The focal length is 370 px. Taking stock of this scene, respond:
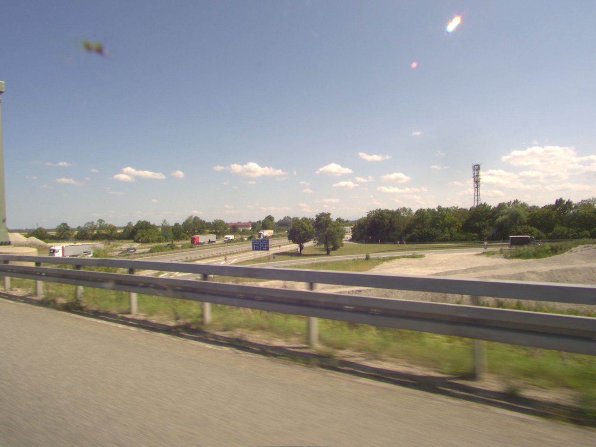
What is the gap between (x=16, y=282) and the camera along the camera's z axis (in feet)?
38.5

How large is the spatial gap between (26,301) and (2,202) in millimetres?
9282

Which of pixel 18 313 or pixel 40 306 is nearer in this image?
pixel 18 313

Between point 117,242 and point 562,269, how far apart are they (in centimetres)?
3318

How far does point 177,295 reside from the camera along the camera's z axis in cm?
576

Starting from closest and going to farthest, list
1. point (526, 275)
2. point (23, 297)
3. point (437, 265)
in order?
point (23, 297)
point (526, 275)
point (437, 265)

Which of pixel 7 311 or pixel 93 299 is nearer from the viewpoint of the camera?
pixel 7 311

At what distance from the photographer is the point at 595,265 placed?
109 feet

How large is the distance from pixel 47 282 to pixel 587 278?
35.3m

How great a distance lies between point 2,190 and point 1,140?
200 cm

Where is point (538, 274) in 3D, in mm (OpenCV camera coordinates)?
(19846, 4088, 30433)

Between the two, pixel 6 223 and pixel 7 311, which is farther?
pixel 6 223

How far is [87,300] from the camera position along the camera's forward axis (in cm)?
805

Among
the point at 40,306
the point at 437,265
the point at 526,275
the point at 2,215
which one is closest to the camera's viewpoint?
the point at 40,306

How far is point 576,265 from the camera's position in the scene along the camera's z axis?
34.1 meters

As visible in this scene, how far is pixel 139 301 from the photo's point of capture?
304 inches

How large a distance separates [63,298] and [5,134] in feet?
32.4

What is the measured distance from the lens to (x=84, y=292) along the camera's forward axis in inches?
350

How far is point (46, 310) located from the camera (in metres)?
7.00

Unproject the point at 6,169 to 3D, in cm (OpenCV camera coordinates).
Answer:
(-1206, -214, 1495)

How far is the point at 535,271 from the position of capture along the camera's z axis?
3067 centimetres

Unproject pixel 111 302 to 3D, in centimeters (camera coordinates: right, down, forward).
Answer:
(-389, 159, 753)

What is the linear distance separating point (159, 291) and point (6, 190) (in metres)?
13.4
